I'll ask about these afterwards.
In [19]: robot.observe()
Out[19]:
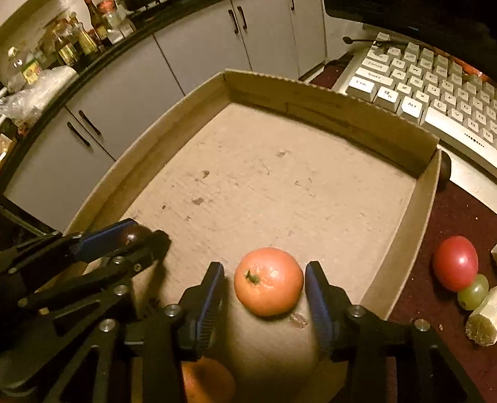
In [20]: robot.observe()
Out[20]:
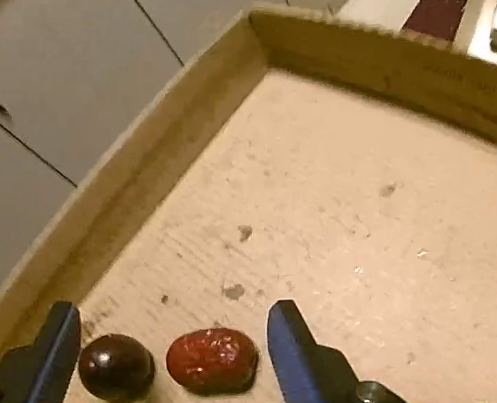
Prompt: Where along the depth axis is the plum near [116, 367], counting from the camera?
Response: Somewhere near 13.5 cm.

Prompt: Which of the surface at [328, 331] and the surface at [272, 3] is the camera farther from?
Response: Looks like the surface at [272, 3].

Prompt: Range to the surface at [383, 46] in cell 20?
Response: Roughly 15.6 cm.

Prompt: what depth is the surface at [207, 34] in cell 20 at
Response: Roughly 94.7 cm.

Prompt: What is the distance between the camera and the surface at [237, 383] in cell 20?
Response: Depth: 13.1 cm.

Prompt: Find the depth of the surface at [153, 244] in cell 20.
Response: Around 18.2 cm.

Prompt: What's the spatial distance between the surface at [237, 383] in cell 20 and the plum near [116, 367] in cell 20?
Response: The distance is about 4.3 cm.

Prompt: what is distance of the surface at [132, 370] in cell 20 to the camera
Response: Roughly 13.8 cm.

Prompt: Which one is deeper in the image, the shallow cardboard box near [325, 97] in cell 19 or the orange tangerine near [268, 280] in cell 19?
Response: The shallow cardboard box is further away.

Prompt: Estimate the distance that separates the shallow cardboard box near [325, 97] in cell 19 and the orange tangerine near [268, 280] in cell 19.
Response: Close to 13.4 cm.

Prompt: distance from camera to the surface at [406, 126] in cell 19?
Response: Its depth is about 11.7 cm.

